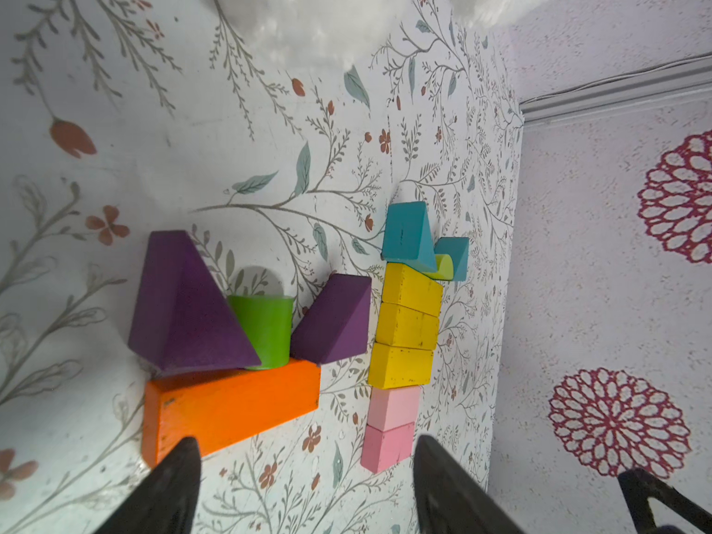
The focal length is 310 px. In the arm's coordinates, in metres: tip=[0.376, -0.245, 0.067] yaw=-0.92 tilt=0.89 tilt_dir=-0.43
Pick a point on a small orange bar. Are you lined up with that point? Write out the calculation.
Small orange bar: pixel (220, 406)
Where the gripper would land if lowered vertically: (235, 404)
Gap right in the picture ≈ -0.006 m
Gap up in the picture ≈ 0.002 m
Picture right, in the arm's axes = (cos(yaw), sin(yaw)) = (cos(-0.92), sin(-0.92)) = (0.606, -0.796)
Picture up, in the arm's axes = (-sin(yaw), cos(yaw)) = (0.796, 0.606)
Move = gap right × picture right + gap up × picture up = -0.006 × (0.606, -0.796) + 0.002 × (0.796, 0.606) = (-0.002, 0.006) m
New position = tip + move = (0.376, -0.245) + (-0.002, 0.006) = (0.374, -0.239) m
Distance to move = √((-0.002)² + 0.006²) = 0.006 m
Lined up (within 0.02 m)? 0.006 < 0.02, so yes
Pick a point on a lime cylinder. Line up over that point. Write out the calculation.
Lime cylinder: pixel (275, 320)
Where the gripper would land if lowered vertically: (235, 404)
Gap right in the picture ≈ 0.022 m
Gap up in the picture ≈ 0.027 m
Picture right, in the arm's axes = (cos(yaw), sin(yaw)) = (cos(-0.92), sin(-0.92)) = (0.606, -0.796)
Picture up, in the arm's axes = (-sin(yaw), cos(yaw)) = (0.796, 0.606)
Move = gap right × picture right + gap up × picture up = 0.022 × (0.606, -0.796) + 0.027 × (0.796, 0.606) = (0.035, -0.001) m
New position = tip + move = (0.376, -0.245) + (0.035, -0.001) = (0.411, -0.246) m
Distance to move = √(0.035² + (-0.001)²) = 0.035 m
Lined up to begin with (within 0.02 m)? 0.035 ≥ 0.02, so no
